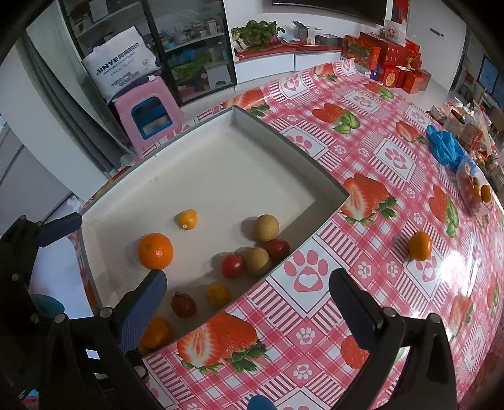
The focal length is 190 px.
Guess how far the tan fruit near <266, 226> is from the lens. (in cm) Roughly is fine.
19
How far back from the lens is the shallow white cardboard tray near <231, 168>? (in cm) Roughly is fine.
25
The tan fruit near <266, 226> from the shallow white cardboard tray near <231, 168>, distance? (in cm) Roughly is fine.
10
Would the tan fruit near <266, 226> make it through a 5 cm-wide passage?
Yes
